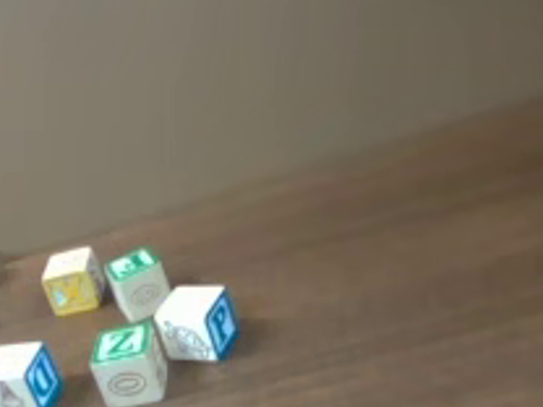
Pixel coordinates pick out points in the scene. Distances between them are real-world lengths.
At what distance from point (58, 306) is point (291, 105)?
0.225 metres

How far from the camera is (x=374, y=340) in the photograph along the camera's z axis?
0.432m

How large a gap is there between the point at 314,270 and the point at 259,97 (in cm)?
16.4

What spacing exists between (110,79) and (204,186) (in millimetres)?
108

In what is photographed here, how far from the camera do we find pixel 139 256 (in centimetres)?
50.4

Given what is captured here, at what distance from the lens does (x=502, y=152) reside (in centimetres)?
58.8

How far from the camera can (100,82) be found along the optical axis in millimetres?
592

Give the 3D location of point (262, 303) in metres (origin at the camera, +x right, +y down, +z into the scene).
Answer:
(-0.007, 0.058, 0.487)

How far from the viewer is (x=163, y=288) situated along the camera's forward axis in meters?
0.502

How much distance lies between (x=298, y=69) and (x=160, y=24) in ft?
0.343

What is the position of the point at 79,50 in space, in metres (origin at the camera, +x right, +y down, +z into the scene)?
(-0.134, -0.106, 0.581)

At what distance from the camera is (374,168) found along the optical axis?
0.617 meters

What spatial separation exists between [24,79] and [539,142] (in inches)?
13.89

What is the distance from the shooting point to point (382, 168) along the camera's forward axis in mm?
613

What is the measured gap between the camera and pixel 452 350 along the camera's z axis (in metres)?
0.409

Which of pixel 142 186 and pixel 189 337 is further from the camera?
pixel 142 186

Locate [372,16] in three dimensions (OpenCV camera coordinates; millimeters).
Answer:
(69, -131, 611)

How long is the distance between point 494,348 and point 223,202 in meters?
0.270

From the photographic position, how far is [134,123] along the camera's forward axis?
60.8 centimetres
